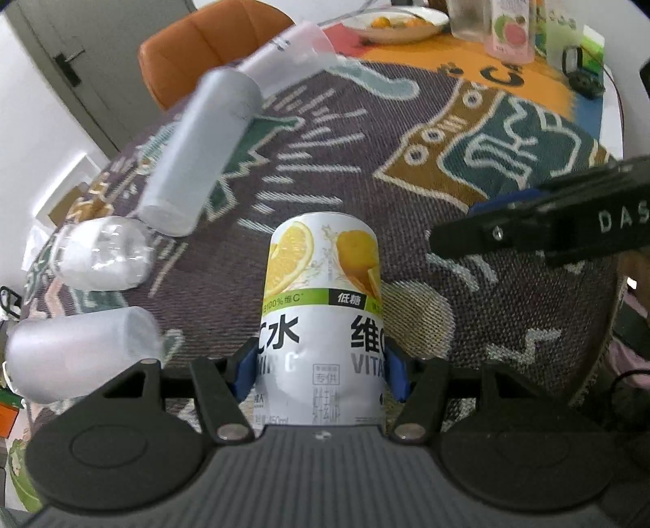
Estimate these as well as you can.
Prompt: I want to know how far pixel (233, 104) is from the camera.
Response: 276 mm.

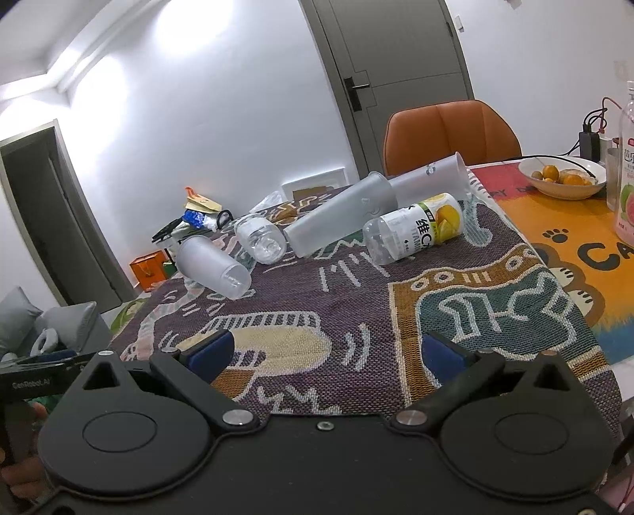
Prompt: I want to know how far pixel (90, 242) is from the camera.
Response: 2227 mm.

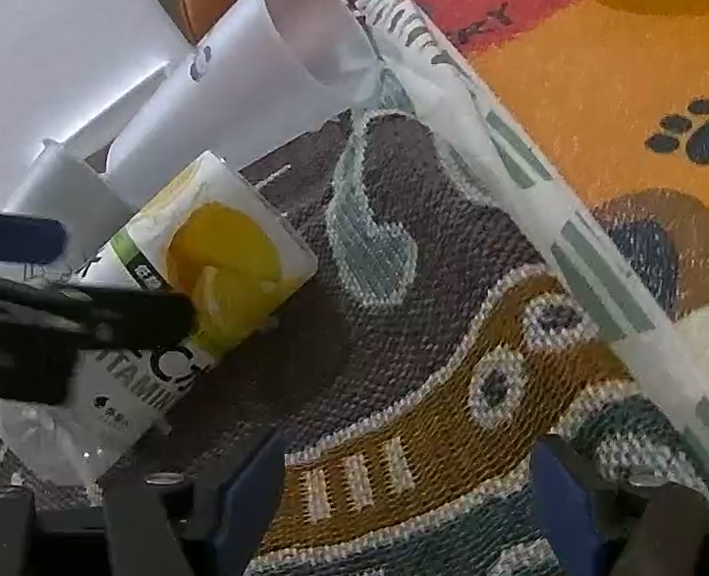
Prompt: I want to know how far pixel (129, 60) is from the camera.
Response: 1713 mm.

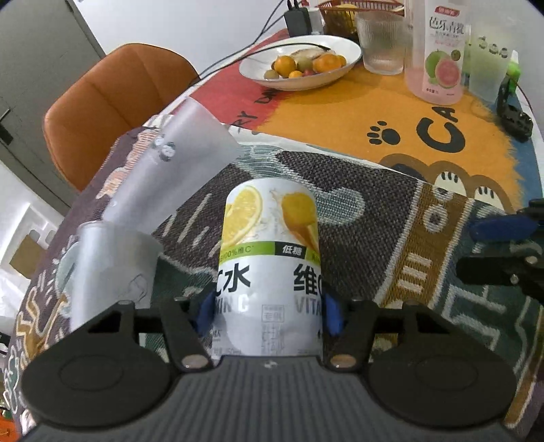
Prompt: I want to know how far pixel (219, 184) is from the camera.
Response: 257 mm.

